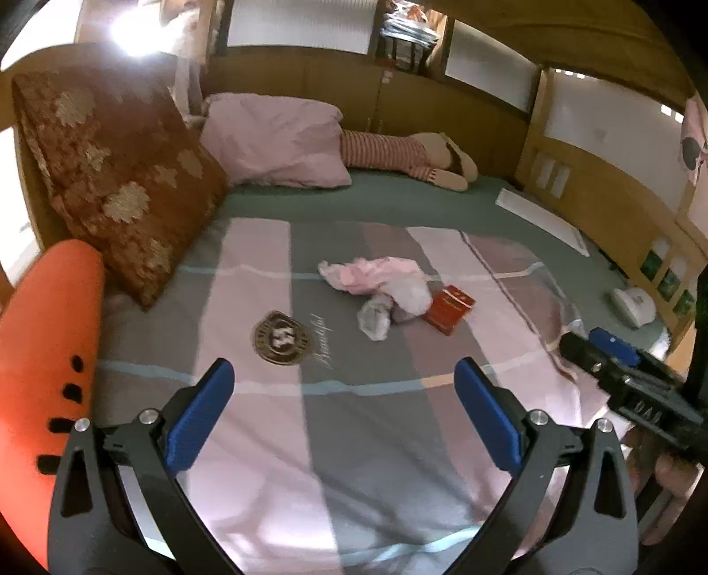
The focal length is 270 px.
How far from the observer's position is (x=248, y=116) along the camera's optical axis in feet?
2.32

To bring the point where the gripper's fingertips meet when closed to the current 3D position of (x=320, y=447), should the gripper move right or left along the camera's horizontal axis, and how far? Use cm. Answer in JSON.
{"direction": "left", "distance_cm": 2.3}

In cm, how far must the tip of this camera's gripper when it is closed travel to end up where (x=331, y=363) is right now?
20.1

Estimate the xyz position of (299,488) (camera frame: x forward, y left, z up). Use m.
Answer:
(0.200, 0.041, -0.189)

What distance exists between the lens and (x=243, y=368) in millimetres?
294

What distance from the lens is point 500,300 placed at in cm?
47.1

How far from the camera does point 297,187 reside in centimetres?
73.8

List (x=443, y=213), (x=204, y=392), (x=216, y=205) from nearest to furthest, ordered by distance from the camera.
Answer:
(x=204, y=392) → (x=216, y=205) → (x=443, y=213)

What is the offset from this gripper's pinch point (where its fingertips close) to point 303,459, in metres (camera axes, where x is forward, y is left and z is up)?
(0.094, 0.039, -0.135)

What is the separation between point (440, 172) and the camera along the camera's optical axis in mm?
980

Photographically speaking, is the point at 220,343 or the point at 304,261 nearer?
the point at 220,343

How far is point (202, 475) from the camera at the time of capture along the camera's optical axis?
18.7 cm

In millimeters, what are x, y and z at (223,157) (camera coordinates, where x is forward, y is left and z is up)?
(654, 339, 363)

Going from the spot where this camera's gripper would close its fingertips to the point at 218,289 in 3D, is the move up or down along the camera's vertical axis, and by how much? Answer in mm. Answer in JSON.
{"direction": "up", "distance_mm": 28}

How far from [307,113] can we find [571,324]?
1000 millimetres

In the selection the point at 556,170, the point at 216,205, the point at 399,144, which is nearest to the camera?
the point at 216,205

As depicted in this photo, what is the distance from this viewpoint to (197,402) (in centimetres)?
7.6

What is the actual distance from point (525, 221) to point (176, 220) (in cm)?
115.2

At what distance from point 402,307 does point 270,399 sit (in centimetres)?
20.5

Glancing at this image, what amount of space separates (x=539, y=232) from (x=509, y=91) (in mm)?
1064

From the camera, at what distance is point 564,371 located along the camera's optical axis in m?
0.33

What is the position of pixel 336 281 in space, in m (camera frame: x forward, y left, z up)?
(0.406, 0.010, 0.007)

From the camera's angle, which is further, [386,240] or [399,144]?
[399,144]

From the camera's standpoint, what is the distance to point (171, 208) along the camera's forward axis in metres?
0.37

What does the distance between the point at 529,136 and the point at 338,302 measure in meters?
1.79

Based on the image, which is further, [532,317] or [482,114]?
[482,114]

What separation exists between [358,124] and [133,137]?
3.638 ft
